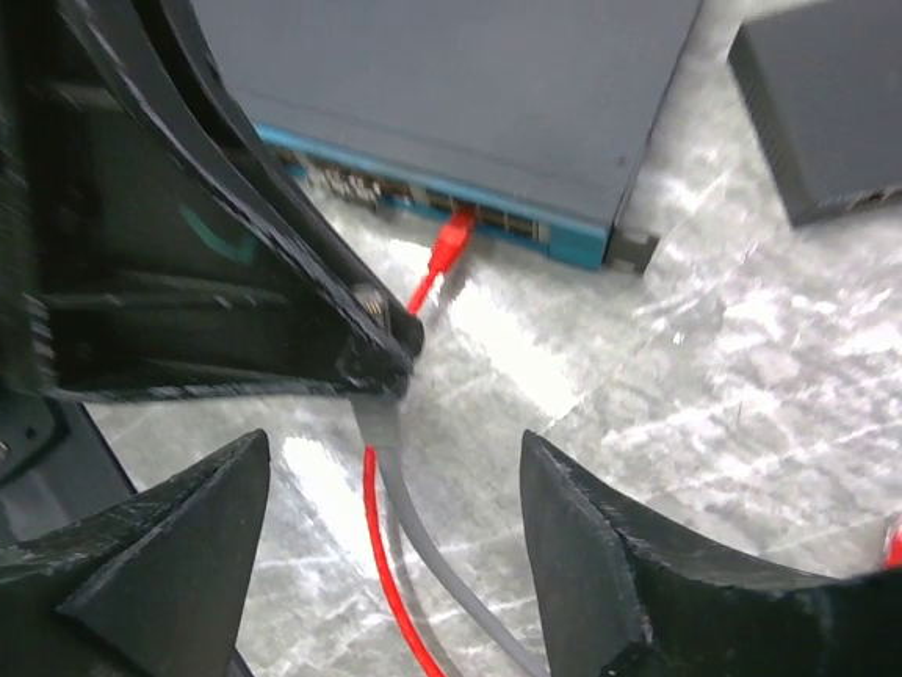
Compared with the small black box near (x=816, y=69), the jaws are further to the left in the image.
direction to move the red plug near (x=454, y=235) to reach the small black box near (x=816, y=69), left or right: right
Considering only the image's vertical axis, the way the small black box near (x=816, y=69) lies from the red plug near (x=454, y=235) is up.
